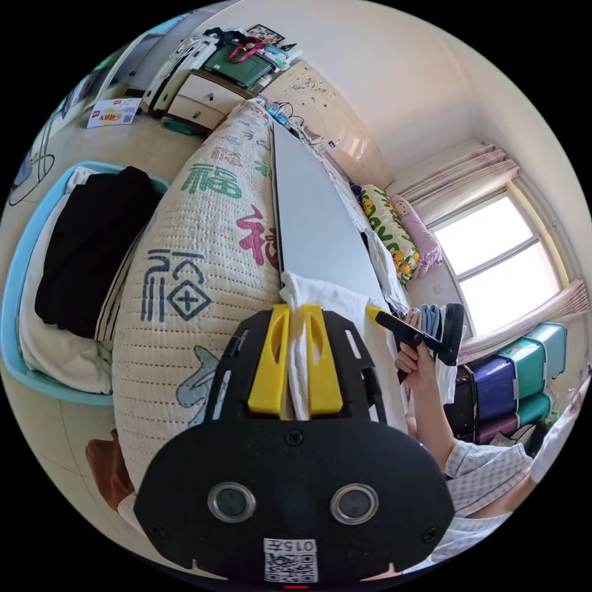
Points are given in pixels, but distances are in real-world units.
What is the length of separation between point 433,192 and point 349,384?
2430 mm

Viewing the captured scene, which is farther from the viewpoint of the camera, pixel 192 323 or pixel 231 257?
pixel 231 257

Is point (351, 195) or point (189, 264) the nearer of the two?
point (189, 264)

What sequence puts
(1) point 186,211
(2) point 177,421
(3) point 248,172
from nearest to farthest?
(2) point 177,421 < (1) point 186,211 < (3) point 248,172

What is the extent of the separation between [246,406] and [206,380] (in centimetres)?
6.7

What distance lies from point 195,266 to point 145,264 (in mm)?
51

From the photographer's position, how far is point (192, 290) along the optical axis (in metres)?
0.130

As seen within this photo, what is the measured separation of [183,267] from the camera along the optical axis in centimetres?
13.2

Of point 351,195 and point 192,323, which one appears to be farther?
point 351,195

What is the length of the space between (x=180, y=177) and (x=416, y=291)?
1.971 meters

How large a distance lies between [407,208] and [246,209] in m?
1.770

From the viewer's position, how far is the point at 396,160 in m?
1.554

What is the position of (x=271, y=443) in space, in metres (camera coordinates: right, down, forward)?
(-0.008, 0.045, 0.043)

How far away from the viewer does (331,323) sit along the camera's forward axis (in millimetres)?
101

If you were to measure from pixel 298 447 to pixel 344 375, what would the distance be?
0.123 ft

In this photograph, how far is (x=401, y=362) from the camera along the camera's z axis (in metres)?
0.281

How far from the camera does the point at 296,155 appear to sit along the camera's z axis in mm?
550

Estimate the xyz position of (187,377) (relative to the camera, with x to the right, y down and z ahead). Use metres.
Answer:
(-0.078, 0.054, 0.102)

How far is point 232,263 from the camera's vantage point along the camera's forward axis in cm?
16.7

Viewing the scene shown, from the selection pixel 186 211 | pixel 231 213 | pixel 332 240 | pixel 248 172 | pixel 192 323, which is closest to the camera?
pixel 192 323

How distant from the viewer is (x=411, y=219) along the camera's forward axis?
1.290 m

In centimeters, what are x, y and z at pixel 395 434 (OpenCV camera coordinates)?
(3.4, 4.5, 4.3)

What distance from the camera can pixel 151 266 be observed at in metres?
0.119
